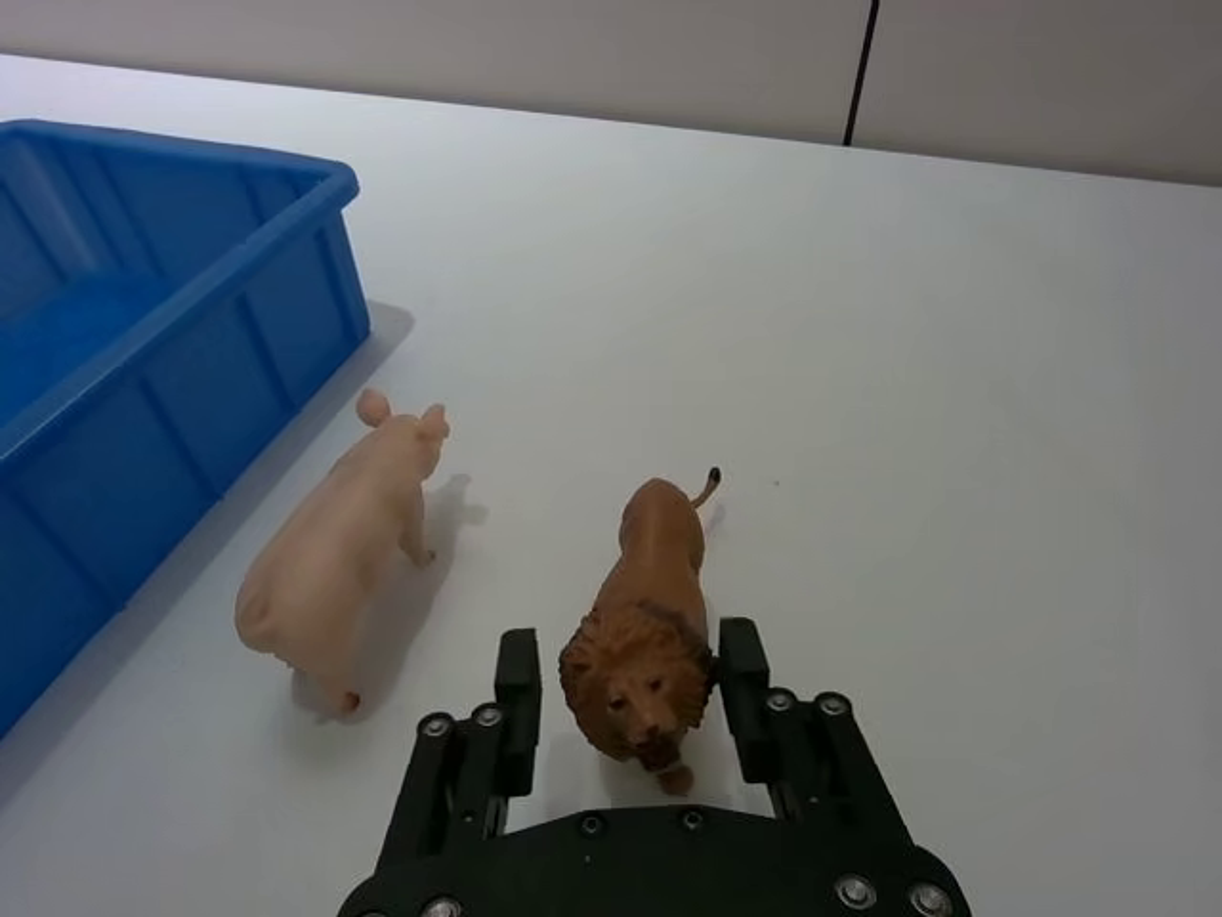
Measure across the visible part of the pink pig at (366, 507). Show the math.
Physical size ≈ 8.3 cm
Edges: (289, 666), (413, 414)
Apparent size = √((413 - 289)² + (666 - 414)²) = 281 px
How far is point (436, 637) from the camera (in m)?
0.23
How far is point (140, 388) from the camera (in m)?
0.22
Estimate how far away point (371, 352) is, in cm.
32.7
